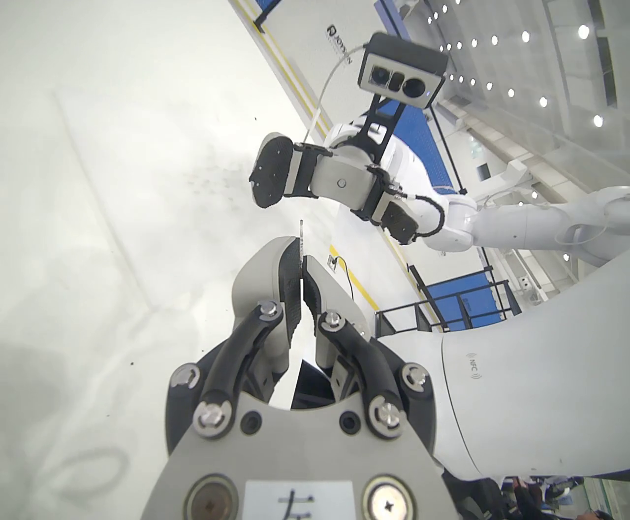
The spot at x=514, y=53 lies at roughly 4.1 m from the camera.
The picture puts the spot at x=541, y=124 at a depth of 4.4 m.
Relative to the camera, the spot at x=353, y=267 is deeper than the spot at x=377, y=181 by 2.2 m.
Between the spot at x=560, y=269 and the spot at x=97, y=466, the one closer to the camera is the spot at x=97, y=466.
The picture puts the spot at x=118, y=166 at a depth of 0.2 m.
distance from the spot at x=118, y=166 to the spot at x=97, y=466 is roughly 0.2 m
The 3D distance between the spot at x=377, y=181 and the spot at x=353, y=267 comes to 2.3 m.
